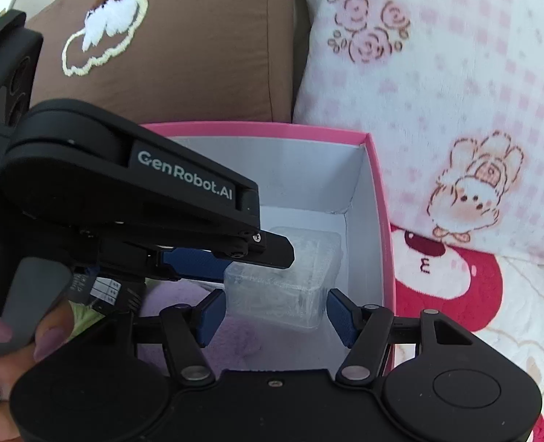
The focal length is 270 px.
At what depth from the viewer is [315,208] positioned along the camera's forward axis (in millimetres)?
292

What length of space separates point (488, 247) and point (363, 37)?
27.0cm

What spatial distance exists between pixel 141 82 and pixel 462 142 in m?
0.309

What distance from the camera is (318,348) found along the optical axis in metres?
0.198

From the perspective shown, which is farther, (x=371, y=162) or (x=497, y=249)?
(x=497, y=249)

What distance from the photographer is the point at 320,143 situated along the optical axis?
22.3cm

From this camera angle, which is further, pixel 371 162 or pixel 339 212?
pixel 339 212

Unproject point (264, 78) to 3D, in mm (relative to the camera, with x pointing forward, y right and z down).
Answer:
(224, -7, -130)

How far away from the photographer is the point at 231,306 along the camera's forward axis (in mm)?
136

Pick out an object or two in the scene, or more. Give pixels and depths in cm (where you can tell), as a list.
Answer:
- brown cushion (189, 54): 20.4 cm
- clear plastic container (296, 283)
- bunny (472, 200): 22.5 cm

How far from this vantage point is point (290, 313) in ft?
0.422

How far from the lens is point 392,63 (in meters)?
0.180

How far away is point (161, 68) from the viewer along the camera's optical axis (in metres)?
0.211

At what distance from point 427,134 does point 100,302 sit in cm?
30.4

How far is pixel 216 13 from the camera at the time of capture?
182mm

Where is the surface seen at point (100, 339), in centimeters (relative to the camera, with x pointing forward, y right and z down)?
(6.5, -5.3, 3.6)

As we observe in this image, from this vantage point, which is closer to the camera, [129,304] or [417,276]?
[129,304]

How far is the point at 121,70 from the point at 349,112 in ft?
0.748
